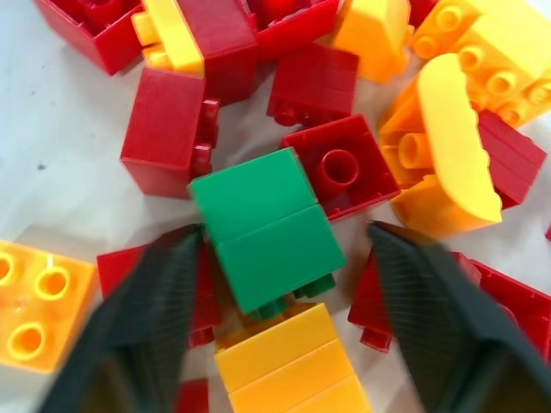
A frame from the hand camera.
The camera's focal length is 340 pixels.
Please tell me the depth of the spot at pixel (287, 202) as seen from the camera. 3.7 inches.
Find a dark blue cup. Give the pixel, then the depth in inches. I can't answer that: there isn't a dark blue cup in the photo.
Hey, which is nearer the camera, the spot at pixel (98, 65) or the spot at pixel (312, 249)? The spot at pixel (312, 249).
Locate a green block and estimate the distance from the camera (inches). (267, 231), 3.6 inches
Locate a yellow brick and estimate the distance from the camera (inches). (285, 361), 3.6 inches
